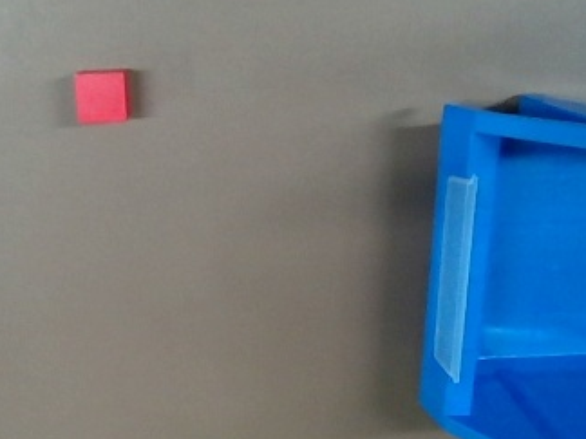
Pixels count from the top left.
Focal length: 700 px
Operator: In the real world, how wide is the red cube?
Robot: 4 cm
